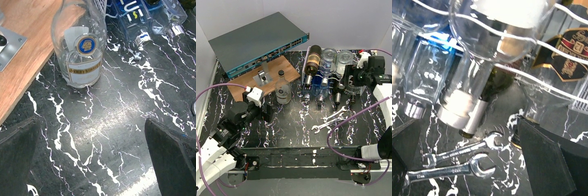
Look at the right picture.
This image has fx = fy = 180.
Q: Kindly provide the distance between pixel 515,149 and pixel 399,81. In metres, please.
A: 0.230 m
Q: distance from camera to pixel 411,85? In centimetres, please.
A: 26.8 cm
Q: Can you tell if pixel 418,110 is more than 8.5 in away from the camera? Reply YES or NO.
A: YES
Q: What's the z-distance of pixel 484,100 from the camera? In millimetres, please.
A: 277 mm
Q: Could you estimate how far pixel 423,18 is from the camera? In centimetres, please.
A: 18.7 cm
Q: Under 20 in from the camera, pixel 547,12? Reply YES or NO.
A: YES
